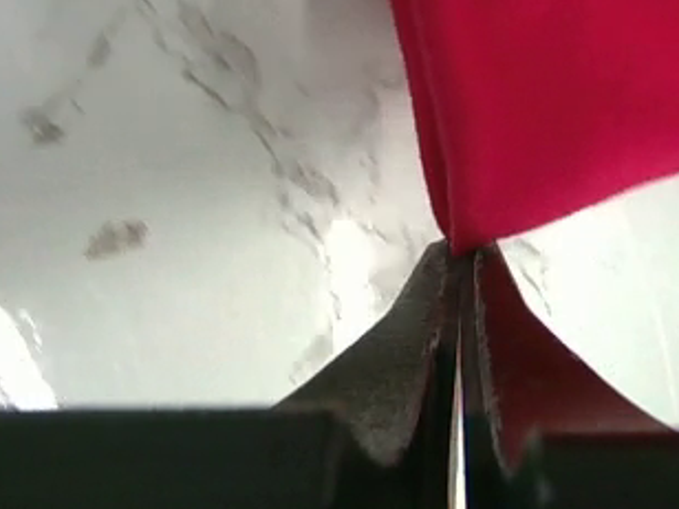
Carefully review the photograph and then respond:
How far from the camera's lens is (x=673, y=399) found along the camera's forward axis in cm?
25.9

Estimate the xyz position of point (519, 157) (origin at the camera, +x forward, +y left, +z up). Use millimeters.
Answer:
(157, -33, 18)

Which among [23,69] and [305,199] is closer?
[23,69]

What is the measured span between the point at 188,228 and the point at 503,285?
0.221 feet

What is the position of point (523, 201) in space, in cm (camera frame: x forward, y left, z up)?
(15.9, -3.4, 1.0)

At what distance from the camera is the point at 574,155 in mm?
163

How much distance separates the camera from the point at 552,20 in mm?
150

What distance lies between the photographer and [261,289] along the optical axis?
17.9cm

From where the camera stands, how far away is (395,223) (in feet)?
0.59

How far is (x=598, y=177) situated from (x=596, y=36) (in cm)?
2.9

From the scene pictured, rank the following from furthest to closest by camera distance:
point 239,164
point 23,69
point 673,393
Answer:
point 673,393 > point 239,164 > point 23,69

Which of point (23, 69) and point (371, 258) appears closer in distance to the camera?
point (23, 69)

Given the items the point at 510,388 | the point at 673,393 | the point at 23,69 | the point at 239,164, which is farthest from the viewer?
the point at 673,393

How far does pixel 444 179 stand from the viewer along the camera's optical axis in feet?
0.51

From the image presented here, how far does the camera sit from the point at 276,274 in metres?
0.18

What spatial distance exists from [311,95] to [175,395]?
72 mm

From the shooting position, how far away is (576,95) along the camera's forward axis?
0.16 m

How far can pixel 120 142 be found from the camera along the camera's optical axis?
0.15 meters

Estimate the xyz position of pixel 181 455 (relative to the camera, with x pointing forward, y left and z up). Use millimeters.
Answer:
(35, 6, -8)

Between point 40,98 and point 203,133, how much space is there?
1.05 inches

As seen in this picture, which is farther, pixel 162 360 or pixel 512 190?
pixel 162 360

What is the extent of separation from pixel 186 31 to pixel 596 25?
0.07 m
